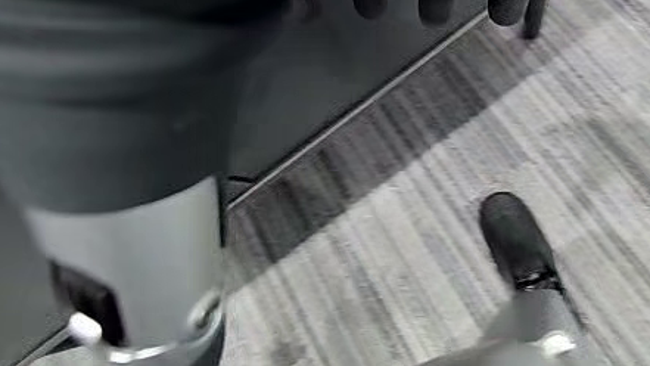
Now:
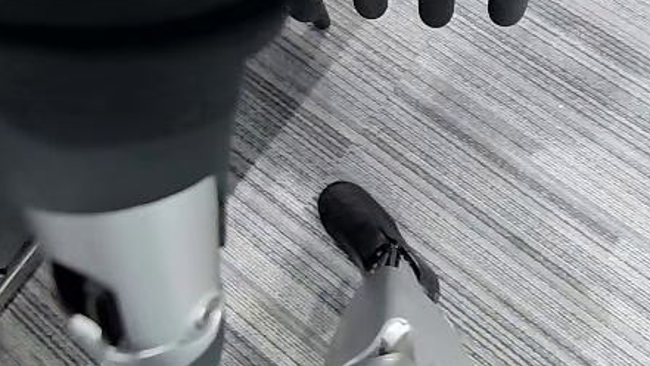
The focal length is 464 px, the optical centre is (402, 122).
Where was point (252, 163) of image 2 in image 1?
[429, 147]
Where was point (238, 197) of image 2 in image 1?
[407, 173]
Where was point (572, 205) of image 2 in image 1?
out of view
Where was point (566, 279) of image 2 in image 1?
out of view
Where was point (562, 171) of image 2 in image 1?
out of view
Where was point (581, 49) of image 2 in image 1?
out of view
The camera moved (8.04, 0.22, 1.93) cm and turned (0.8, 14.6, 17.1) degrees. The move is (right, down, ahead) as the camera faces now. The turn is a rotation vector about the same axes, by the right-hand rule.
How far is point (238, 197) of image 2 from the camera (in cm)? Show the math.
In image 1: (407, 173)
Lens distortion: small
Without the rotation = (407, 173) rotated by (-0.8, -14.6, -17.1) degrees = (305, 195)
Parallax in x = 305 - 238 = 67 px
Pixels from centre = 305 - 402 = -97 px
Depth = (focal length * move right - pixels from centre * move ahead) / parallax = (464 * 8.04 - (-97) * 1.93) / 67 = (3730.56 - (-187.21)) / 67 = 3917.77 / 67 = 58.5 cm
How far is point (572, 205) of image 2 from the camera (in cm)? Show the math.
In image 1: out of view, so can't triangulate
Depth ~ 56.1 cm
